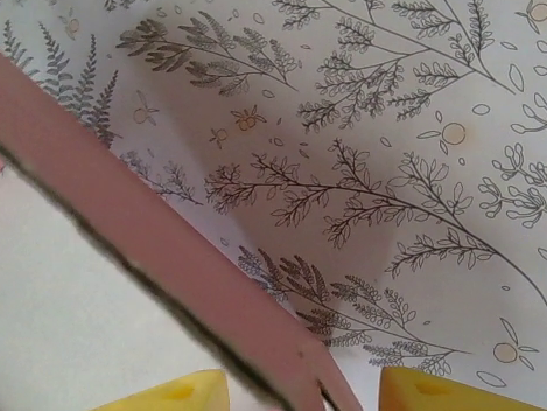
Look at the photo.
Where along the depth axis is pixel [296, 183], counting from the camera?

roughly 211 millimeters

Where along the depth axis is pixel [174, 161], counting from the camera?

roughly 239 millimeters

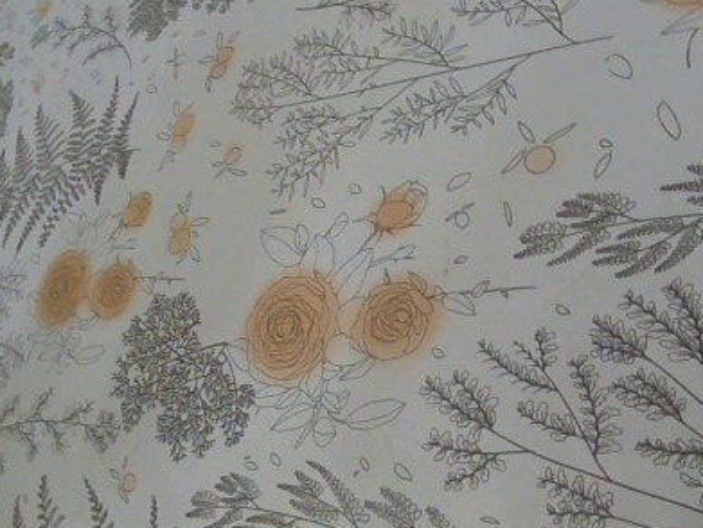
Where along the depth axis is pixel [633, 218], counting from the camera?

roughly 198 millimeters

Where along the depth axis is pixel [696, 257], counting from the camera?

roughly 185 millimeters

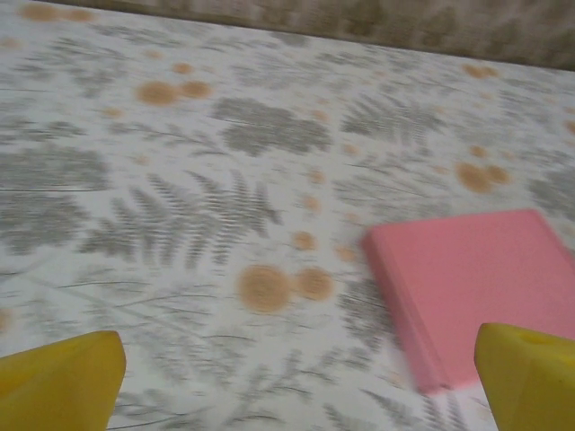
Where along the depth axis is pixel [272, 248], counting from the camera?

roughly 292 millimeters

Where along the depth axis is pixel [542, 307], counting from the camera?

roughly 287 millimeters

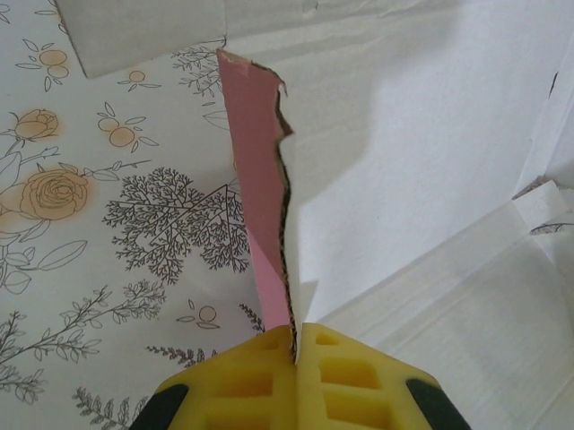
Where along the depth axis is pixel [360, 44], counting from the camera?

roughly 104 millimeters

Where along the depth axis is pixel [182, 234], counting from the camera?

roughly 171 millimeters

